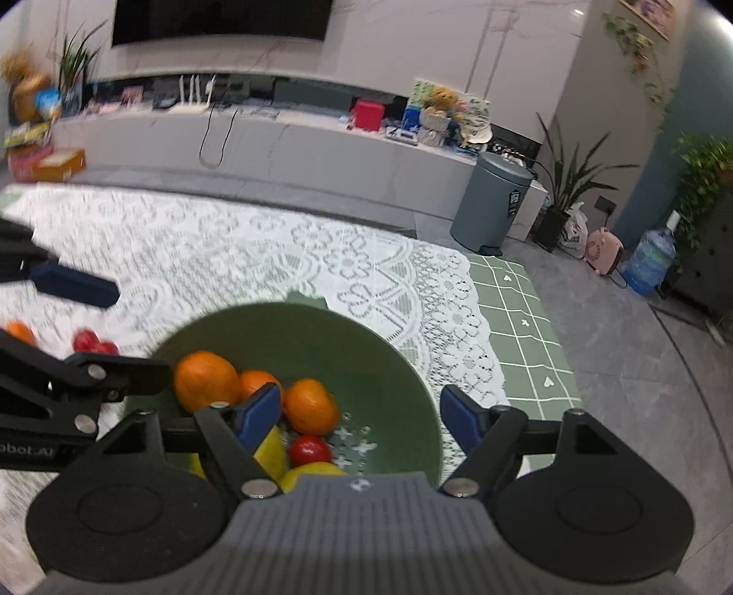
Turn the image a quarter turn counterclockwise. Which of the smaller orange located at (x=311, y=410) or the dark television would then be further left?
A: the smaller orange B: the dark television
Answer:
B
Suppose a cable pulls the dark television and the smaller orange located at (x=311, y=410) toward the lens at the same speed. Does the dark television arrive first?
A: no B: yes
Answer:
A
